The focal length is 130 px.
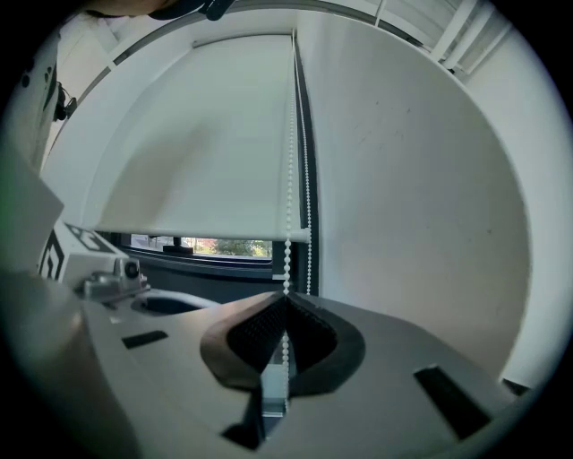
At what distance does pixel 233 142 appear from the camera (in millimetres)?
223

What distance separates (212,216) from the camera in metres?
0.200

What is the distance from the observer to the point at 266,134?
230 mm

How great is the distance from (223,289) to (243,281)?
4.8 cm

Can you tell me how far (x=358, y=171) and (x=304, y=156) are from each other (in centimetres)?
17.6

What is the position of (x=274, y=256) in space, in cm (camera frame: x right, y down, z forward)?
(-2.4, 5.5, 25.4)

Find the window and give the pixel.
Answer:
(201, 244)

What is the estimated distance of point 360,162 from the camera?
10.1 centimetres

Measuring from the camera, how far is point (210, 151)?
0.218 m

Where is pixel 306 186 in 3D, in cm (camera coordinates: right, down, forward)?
(3.7, -7.7, 24.1)

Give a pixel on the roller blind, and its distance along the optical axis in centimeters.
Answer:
(197,151), 21.7 centimeters

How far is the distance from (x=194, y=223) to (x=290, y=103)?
1.082 feet

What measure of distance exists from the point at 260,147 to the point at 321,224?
0.584 ft

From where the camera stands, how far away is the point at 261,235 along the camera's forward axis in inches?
7.88

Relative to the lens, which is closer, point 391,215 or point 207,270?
point 391,215

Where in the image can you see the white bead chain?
(289, 178)

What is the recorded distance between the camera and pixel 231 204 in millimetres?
205

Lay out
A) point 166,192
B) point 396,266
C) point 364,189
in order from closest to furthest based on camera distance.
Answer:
1. point 396,266
2. point 364,189
3. point 166,192

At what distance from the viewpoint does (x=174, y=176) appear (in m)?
0.206

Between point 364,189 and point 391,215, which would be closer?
point 391,215
